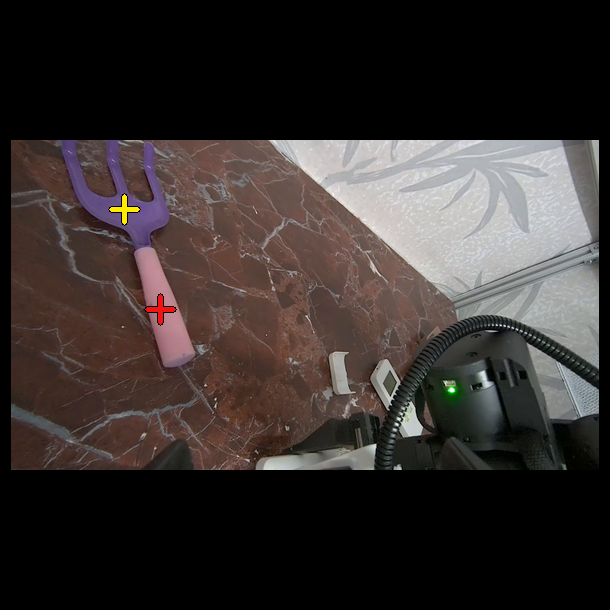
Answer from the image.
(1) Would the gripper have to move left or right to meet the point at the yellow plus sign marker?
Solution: left
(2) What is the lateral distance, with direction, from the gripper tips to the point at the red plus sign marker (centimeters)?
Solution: left 13.1
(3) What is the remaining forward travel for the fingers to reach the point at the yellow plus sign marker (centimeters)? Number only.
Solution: 19.3
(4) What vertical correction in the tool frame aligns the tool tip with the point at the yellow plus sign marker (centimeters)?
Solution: up 5.6
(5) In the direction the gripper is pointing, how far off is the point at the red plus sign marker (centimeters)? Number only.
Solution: 13.8
